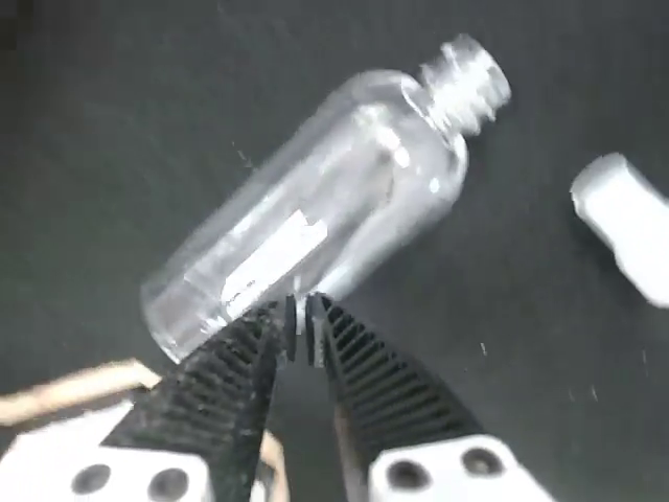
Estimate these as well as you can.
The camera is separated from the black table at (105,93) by 14 cm.
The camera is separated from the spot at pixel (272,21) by 13 cm.
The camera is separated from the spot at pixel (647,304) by 17 cm.
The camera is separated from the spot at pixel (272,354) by 11 cm.
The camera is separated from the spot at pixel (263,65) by 13 cm.
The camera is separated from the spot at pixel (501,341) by 17 cm.
